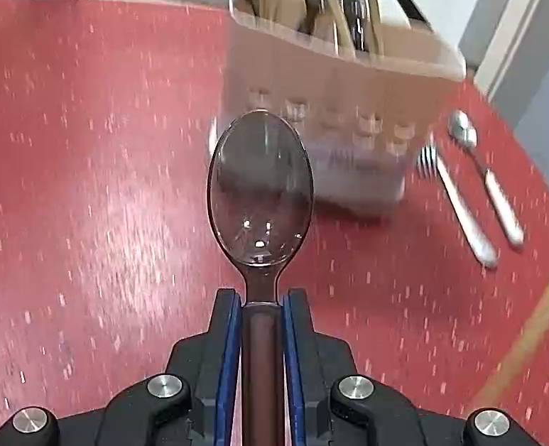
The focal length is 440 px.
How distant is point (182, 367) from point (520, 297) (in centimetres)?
31.4

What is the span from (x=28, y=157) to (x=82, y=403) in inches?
7.98

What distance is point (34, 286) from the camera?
0.238 meters

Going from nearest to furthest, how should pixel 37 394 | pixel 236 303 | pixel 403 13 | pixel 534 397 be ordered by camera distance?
1. pixel 236 303
2. pixel 37 394
3. pixel 534 397
4. pixel 403 13

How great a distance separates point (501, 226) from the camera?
365mm

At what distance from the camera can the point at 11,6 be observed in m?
0.477

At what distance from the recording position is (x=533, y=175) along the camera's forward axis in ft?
1.423

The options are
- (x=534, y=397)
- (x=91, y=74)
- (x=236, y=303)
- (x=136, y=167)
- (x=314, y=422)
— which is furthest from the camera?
(x=91, y=74)

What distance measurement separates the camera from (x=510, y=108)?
0.568m

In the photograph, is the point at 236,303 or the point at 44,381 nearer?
the point at 236,303

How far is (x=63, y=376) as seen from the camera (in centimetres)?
20.8

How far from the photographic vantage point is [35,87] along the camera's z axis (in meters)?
0.365

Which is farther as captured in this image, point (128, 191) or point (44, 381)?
point (128, 191)

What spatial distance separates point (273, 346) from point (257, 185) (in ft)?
0.175

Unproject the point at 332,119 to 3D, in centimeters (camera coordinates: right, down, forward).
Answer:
(3.7, -6.6, 27.5)

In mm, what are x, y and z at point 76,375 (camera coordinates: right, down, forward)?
(-106, 85, 211)

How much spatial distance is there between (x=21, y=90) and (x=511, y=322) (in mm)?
474

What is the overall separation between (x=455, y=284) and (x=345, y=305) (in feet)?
0.311

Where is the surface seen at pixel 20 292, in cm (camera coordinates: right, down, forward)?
(-15.3, 4.5, 23.3)

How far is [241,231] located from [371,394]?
0.071 m

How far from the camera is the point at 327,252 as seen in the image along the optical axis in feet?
1.005

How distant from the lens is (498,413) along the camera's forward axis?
2.75 inches

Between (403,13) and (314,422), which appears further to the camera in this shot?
(403,13)
